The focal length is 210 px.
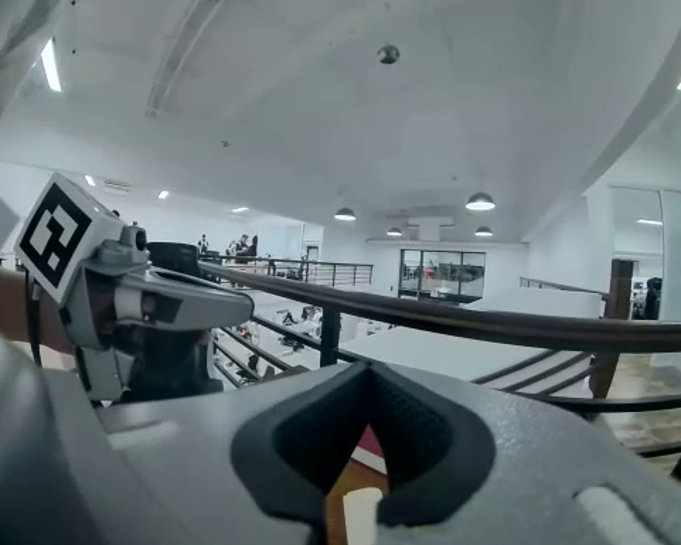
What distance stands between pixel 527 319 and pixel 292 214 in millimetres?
5524

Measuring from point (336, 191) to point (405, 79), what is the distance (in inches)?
126.51

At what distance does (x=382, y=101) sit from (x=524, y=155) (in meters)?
2.647

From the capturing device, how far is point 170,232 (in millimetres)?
4217

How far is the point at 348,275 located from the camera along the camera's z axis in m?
6.294

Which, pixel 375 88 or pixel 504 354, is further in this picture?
pixel 375 88

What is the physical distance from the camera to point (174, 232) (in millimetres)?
4278

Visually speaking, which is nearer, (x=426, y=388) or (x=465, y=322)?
(x=426, y=388)

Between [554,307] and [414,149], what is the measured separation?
10.776ft

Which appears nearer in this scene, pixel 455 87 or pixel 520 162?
pixel 455 87

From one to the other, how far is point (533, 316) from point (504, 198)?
16.557ft

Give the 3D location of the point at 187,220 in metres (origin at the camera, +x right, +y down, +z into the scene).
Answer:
(-3.605, -1.168, 4.468)

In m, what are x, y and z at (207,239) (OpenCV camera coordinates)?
(-3.171, -0.734, 4.719)

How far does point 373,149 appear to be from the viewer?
351.1 centimetres

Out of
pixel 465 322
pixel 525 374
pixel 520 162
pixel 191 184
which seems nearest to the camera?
pixel 465 322

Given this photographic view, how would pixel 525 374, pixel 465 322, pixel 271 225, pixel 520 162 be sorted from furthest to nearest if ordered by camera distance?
pixel 271 225
pixel 520 162
pixel 525 374
pixel 465 322

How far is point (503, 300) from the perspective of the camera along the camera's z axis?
1643mm

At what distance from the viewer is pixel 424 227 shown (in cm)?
555.4

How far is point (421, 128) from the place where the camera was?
9.171 ft

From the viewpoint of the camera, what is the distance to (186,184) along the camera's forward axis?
4.186 meters

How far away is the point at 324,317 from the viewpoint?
2.599 ft

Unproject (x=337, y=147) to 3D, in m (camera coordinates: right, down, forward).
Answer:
(-0.097, -2.311, 3.622)

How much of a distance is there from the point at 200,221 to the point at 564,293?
6.443 meters
